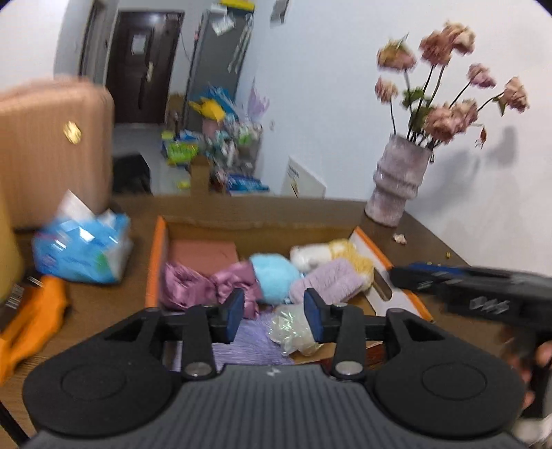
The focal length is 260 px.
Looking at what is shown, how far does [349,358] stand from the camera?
6.5 cm

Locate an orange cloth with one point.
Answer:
[31, 325]

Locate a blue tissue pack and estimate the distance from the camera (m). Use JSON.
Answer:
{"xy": [79, 249], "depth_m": 0.263}

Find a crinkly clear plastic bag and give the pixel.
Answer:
(293, 331)

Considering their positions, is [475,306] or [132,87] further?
[132,87]

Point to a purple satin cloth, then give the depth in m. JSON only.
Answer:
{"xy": [193, 287], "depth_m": 0.260}

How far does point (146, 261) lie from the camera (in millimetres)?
350

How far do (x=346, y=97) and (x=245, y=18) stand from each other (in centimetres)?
207.6

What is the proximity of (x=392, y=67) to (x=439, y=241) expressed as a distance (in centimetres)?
55.2

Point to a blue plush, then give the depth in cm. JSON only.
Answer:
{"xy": [276, 276], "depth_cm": 34.0}

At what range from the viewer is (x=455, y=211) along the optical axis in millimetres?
653

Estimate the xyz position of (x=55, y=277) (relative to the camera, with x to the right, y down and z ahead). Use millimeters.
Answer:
(-297, 63, 250)

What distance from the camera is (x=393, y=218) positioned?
65.3 centimetres

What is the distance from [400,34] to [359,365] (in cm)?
117.1

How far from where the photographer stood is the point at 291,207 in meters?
0.61

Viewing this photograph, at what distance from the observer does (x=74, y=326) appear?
0.22 m

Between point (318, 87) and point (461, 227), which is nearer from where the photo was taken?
point (461, 227)

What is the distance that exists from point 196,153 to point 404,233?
231.6 centimetres

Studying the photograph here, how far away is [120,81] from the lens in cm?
317.0

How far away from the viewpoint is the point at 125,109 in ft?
11.42

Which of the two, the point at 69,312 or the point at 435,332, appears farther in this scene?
the point at 69,312

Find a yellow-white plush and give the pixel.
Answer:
(331, 255)

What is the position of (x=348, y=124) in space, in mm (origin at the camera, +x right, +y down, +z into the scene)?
(341, -495, 1102)
